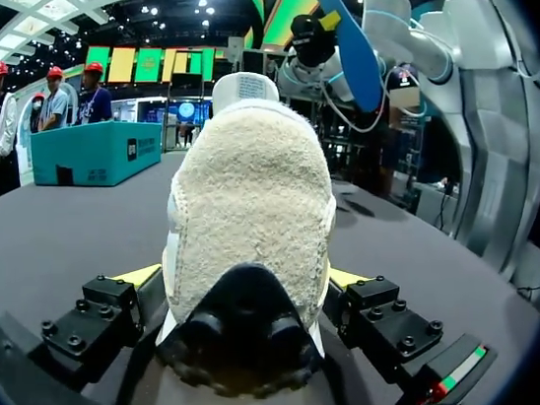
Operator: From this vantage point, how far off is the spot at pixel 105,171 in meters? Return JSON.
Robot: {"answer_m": 0.33}
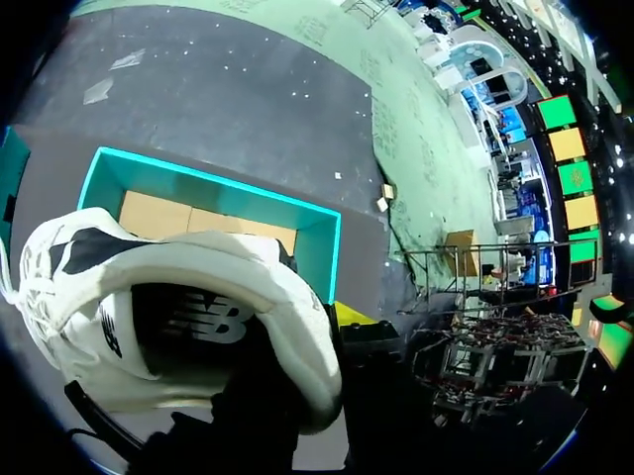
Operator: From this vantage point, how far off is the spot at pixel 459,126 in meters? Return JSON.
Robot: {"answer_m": 4.08}
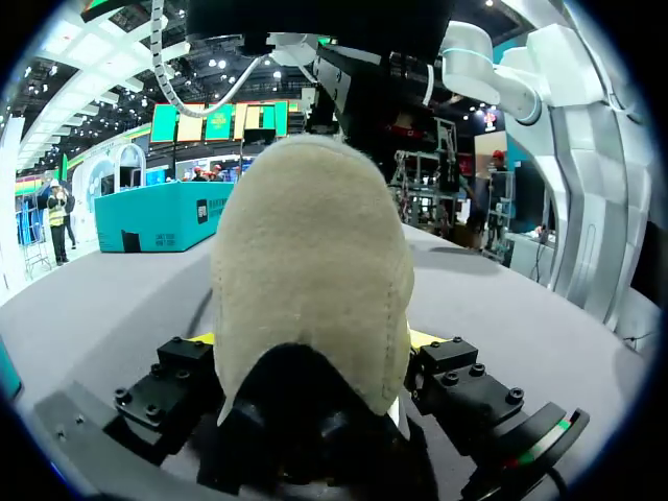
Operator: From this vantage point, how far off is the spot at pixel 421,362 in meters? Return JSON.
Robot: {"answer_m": 0.07}
